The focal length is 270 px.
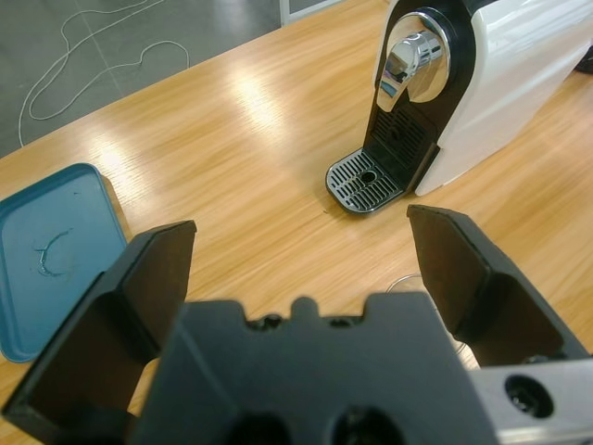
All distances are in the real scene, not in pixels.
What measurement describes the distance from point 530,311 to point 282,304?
272 mm

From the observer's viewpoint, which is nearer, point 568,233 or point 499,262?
point 499,262

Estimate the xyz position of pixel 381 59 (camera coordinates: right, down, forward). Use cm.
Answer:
(7.3, -16.8, 25.5)

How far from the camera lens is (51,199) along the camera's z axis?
384 millimetres

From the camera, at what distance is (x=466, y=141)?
0.913 feet

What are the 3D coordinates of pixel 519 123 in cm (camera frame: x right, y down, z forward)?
(26.4, -14.2, 33.1)

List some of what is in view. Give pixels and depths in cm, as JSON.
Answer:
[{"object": "teal tray", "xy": [51, 251], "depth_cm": 35.4}, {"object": "coffee machine", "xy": [482, 75], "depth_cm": 19.1}]

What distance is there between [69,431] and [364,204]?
0.32 metres

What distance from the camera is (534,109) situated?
0.32 meters

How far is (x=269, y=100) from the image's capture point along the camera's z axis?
1.457 feet

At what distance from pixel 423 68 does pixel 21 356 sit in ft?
1.62

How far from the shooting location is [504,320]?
0.07 meters

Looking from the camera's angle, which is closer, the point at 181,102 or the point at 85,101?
the point at 181,102

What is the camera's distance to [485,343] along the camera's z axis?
8.0 cm

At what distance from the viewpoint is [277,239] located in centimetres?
35.2

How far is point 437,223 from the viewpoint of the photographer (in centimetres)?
9.8

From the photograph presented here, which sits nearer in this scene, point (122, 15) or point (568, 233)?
point (568, 233)

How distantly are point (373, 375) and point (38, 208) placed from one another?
51.4 cm
